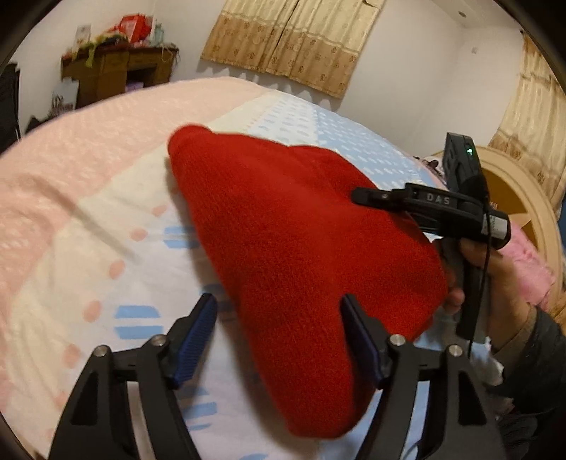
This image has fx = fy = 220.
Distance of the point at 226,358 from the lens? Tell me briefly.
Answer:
The estimated depth of the point at 226,358 from the camera is 4.1 in.
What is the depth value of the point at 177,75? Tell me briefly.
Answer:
The point at 177,75 has a depth from the camera of 65.3 in.
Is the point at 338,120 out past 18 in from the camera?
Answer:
yes
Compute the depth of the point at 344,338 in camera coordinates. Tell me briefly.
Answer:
Along the camera's viewing axis, the point at 344,338 is 3.4 in out.
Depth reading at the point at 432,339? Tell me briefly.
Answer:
The camera sees the point at 432,339 at a depth of 6.0 in.
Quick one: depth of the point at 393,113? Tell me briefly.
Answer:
Along the camera's viewing axis, the point at 393,113 is 70.6 in out.
